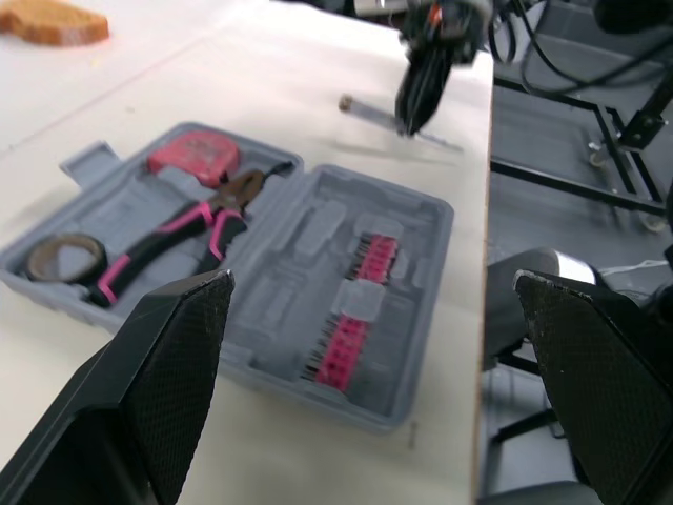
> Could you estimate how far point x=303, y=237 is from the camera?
That's 0.292 m.
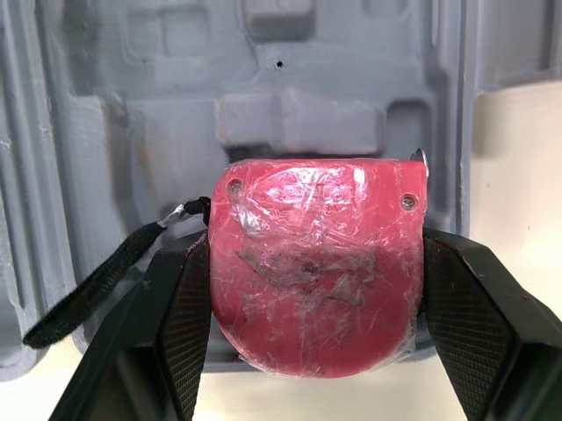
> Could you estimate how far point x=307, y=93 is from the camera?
That's 0.097 m.
